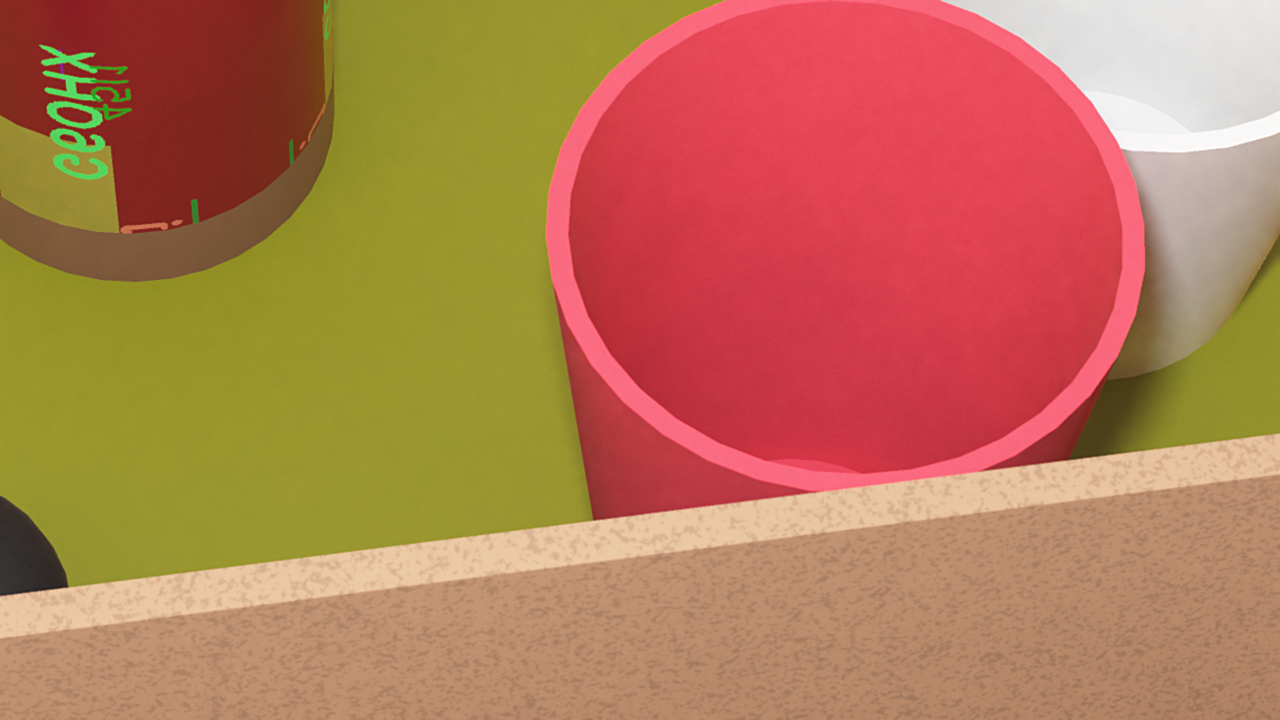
Out of the spot at pixel 1074,323 and the spot at pixel 588,565, the one further from the camera is the spot at pixel 1074,323.
The distance from the camera to the cup at 835,255 is 74.7 cm.
The nearer to the camera, of the spot at pixel 1020,699 and the spot at pixel 825,326, is the spot at pixel 1020,699.
The spot at pixel 283,38 sits 76.9 cm from the camera.
The camera sees the spot at pixel 402,466 at a depth of 79.1 cm.
The camera is separated from the spot at pixel 908,207 by 73.4 cm.
